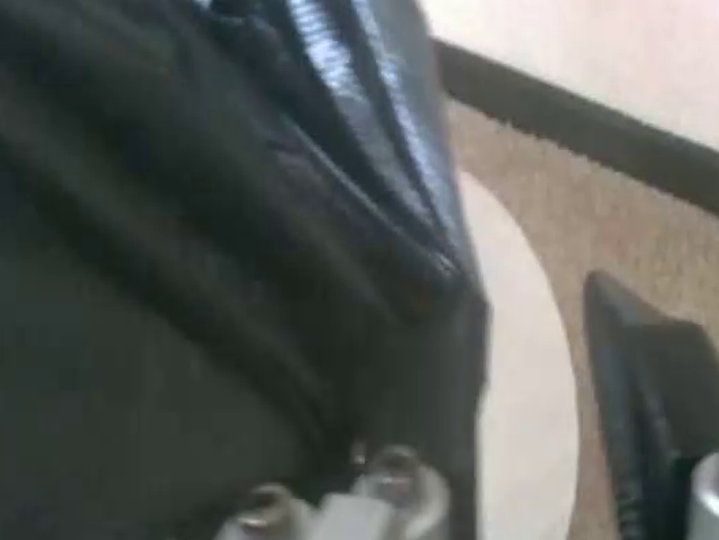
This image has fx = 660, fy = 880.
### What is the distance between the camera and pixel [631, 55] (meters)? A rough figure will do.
0.54

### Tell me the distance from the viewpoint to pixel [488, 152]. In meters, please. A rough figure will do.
0.69

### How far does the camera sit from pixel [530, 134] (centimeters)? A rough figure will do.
68

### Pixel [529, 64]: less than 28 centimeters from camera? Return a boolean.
false

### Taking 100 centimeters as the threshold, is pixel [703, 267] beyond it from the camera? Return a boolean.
false

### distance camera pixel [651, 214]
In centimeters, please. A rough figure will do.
59

